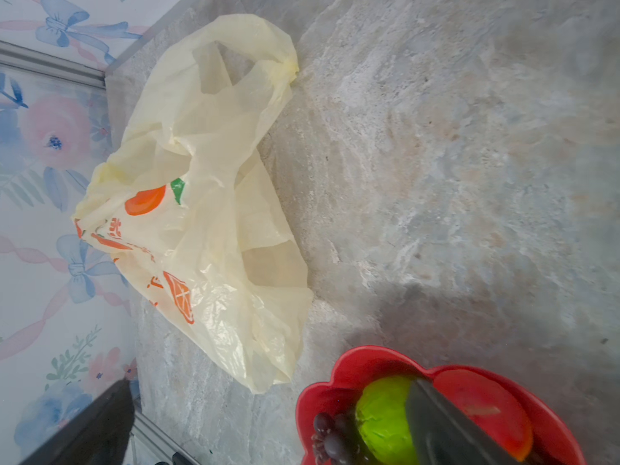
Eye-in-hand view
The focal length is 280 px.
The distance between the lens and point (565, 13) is 206 mm.
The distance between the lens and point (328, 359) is 323 mm.
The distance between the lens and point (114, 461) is 74 mm.
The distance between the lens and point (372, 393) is 240 mm.
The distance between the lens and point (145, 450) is 608 mm.
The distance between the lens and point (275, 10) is 313 mm.
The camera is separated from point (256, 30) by 286 mm.
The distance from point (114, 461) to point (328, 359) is 270 mm.
